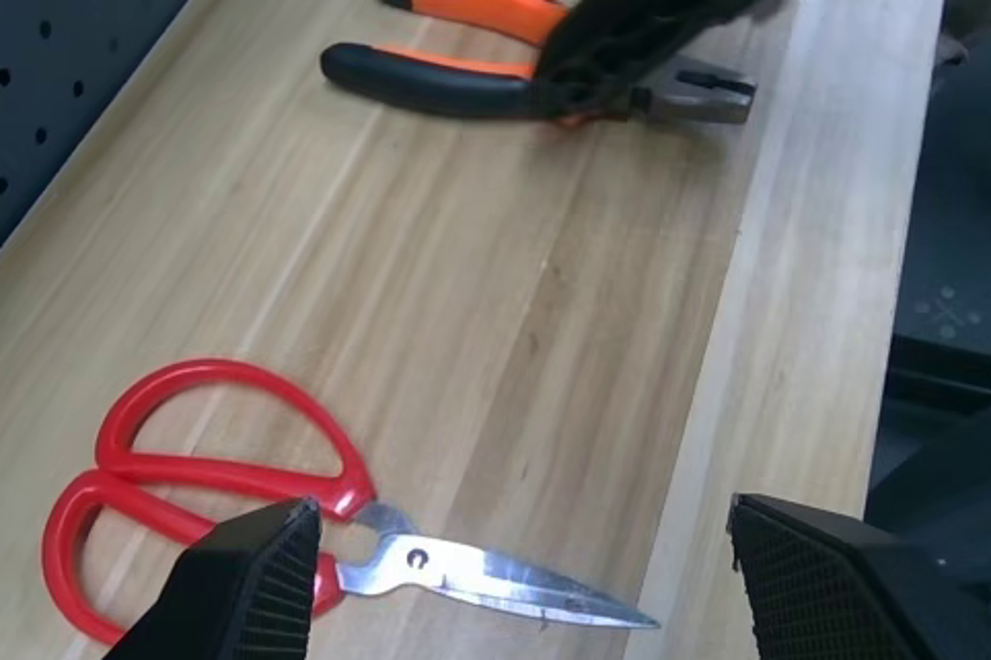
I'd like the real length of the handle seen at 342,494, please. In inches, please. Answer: Physically, the handle seen at 342,494 is about 3.0 in in length.
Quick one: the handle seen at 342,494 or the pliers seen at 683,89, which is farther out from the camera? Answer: Of the pliers seen at 683,89 and the handle seen at 342,494, the one sitting further away is the pliers.
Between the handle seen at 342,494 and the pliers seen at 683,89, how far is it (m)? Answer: Between the pliers seen at 683,89 and the handle seen at 342,494, the distance is 0.180 m.
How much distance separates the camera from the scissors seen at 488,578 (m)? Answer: Looking through the camera, the scissors seen at 488,578 is about 0.224 m away.
